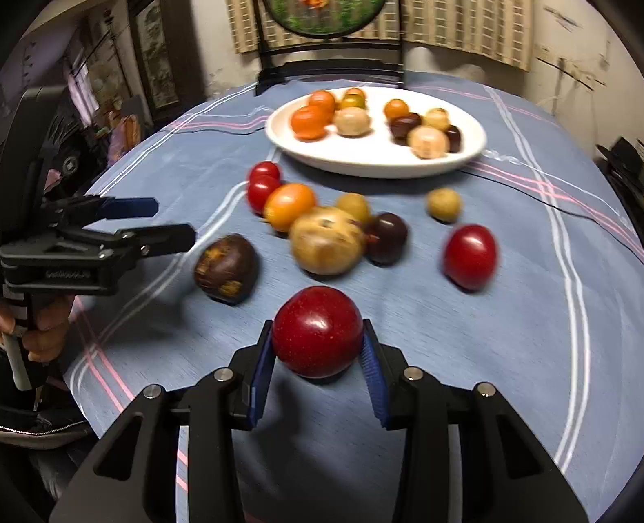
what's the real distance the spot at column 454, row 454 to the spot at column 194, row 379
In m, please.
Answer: around 0.145m
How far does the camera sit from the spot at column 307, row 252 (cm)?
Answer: around 14.0cm
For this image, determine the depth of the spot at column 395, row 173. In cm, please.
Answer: around 18.6cm
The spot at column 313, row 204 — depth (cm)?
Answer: around 17.3cm
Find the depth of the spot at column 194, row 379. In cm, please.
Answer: around 11.8cm
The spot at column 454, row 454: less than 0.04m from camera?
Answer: no
